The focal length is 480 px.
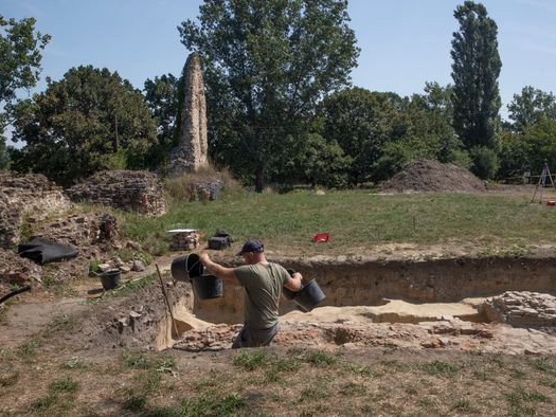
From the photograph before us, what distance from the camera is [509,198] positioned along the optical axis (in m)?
21.5

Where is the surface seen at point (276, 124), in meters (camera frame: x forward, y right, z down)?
(31.13, -0.05, -5.49)

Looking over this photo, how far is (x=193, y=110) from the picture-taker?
26.4 meters

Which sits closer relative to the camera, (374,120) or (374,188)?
(374,188)

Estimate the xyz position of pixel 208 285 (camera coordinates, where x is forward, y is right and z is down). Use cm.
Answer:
(652, -94, 104)

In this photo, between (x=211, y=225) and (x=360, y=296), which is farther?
(x=211, y=225)

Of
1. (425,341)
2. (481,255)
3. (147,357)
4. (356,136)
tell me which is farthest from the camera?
(356,136)

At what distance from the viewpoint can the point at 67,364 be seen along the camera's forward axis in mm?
5528

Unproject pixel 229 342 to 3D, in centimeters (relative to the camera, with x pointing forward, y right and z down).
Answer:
(736, -74, 206)

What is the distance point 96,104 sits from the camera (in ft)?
97.8

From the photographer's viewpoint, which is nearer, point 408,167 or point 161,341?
point 161,341

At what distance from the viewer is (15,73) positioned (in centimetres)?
2583

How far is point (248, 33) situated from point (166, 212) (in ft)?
52.8

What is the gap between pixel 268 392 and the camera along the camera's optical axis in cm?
464

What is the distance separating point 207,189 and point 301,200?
4312 millimetres

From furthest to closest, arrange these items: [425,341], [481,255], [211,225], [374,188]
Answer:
[374,188], [211,225], [481,255], [425,341]

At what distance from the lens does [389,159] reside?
123ft

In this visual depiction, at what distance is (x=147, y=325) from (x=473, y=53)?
4337 cm

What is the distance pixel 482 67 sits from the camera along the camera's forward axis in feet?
141

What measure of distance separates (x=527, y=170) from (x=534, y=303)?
40.4 meters

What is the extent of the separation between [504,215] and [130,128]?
23.7 metres

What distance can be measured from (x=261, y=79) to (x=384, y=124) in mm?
14707

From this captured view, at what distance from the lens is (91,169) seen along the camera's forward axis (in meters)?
28.2
